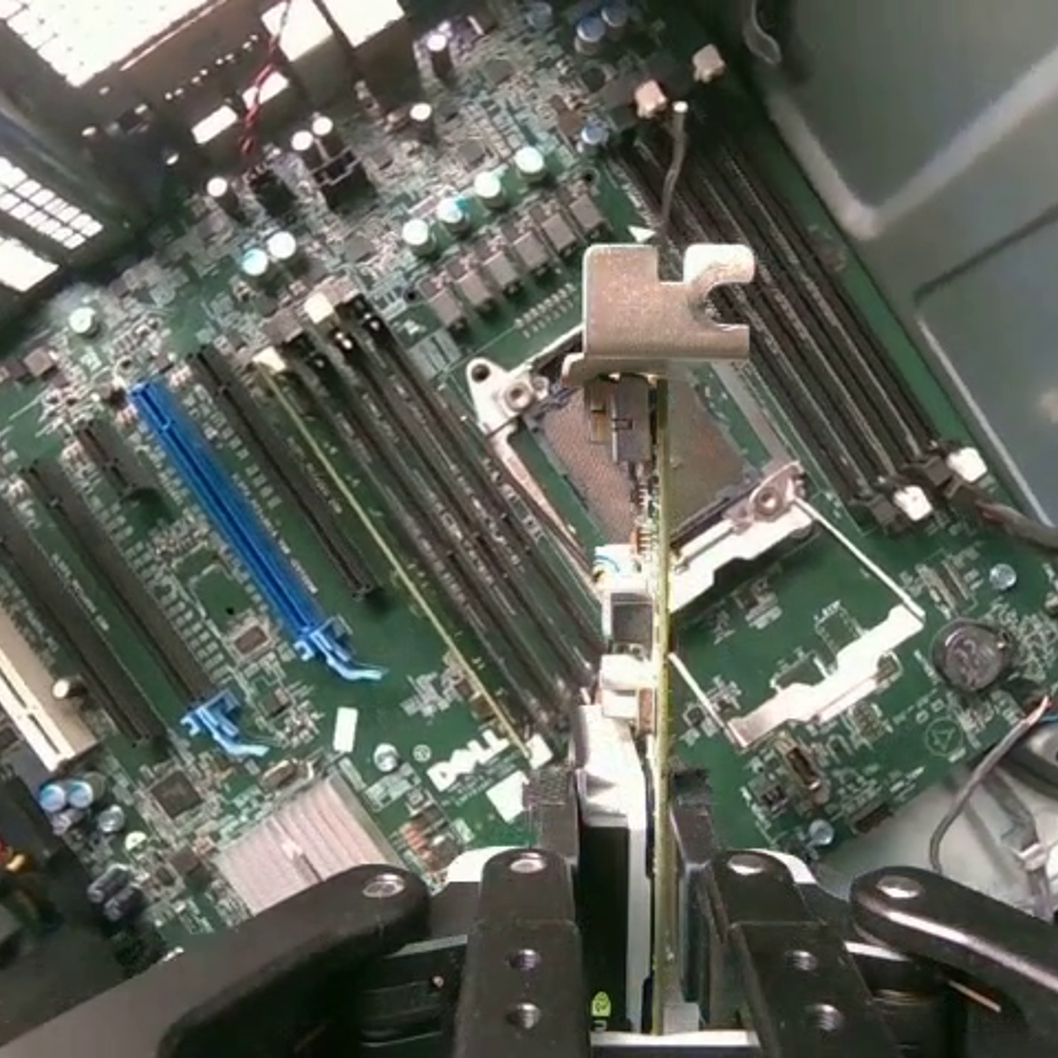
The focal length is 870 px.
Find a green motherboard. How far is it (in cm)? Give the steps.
Pixel: (331, 364)
Endpoints: (94, 780), (873, 293)
Apparent size = sqrt((873 - 94)**2 + (780 - 293)**2) = 919 px
Physical size ~ 29.0 cm
Distance from the camera = focal length * physical size / apparent size = 870 * 29.0 / 919 = 27.5 cm
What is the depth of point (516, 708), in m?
0.262
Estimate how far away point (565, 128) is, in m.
0.270
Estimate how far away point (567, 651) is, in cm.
27.0
